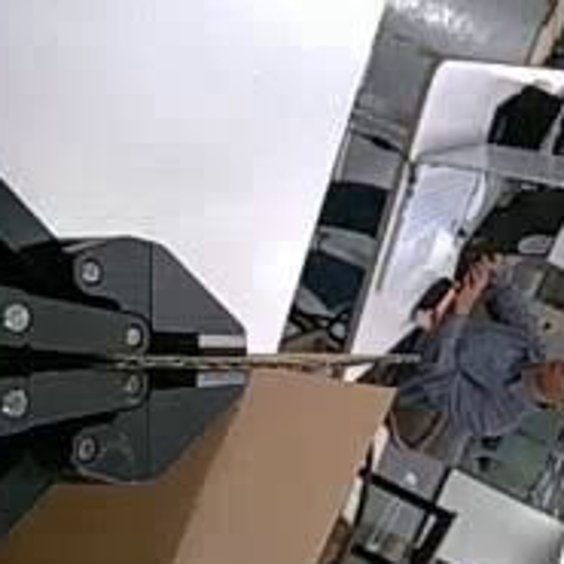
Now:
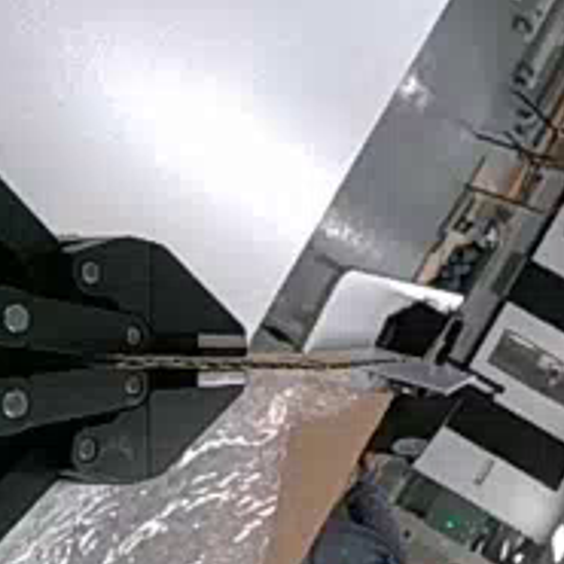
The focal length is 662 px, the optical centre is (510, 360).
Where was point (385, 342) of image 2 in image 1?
[497, 137]
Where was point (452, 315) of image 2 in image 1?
out of view
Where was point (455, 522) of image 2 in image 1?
out of view
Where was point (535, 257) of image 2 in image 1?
out of view
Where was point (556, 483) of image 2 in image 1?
out of view
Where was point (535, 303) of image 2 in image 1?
out of view
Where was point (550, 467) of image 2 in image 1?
out of view
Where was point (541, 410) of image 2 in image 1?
out of view
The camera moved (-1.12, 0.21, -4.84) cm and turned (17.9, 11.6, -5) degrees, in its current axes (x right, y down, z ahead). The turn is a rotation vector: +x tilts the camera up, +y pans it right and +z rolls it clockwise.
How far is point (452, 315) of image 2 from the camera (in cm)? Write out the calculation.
Same point in image 1: out of view, so can't triangulate
Depth by eye ≈ 169.1 cm
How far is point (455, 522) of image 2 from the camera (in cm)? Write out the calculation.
Same point in image 1: out of view, so can't triangulate
Depth by eye ≈ 1104.1 cm
